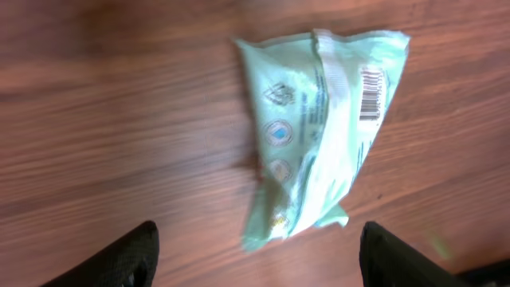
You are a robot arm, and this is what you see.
Exercise: find the lateral displacement from the fingertips to the teal packet at (323, 76).
A. left 2.9 centimetres
B. right 2.9 centimetres
B
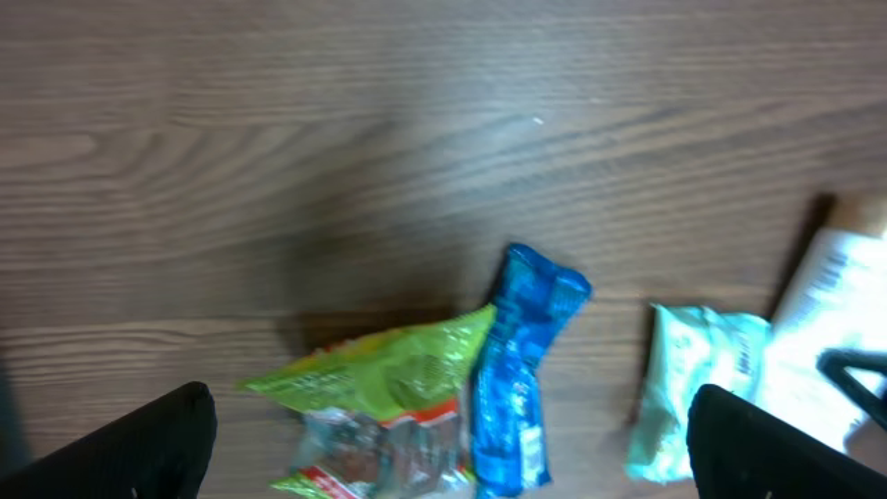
Exercise: find the lateral displacement from the fingertips to the teal packet at (710, 344).
A. left 17.0 centimetres
B. right 17.0 centimetres
B
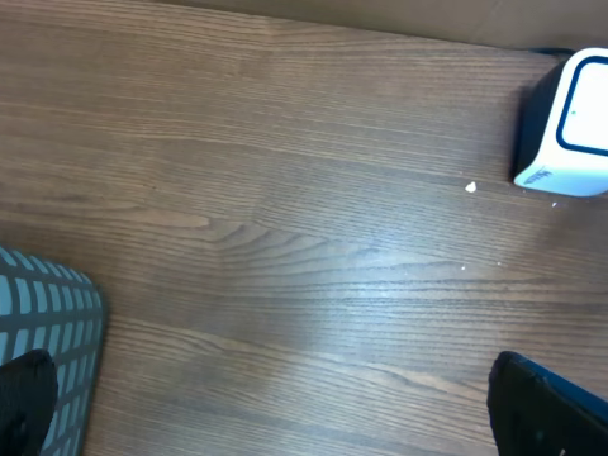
Exercise: find the lateral displacement from the fingertips to the white barcode scanner at (589, 109).
A. left 30.0 centimetres
B. right 30.0 centimetres
B
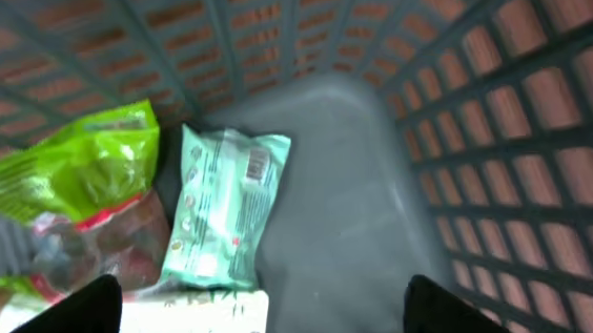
Exercise: find the lateral displacement from the fingertips to the green bag at (78, 173).
A. right 12.1 centimetres
B. left 12.1 centimetres
B
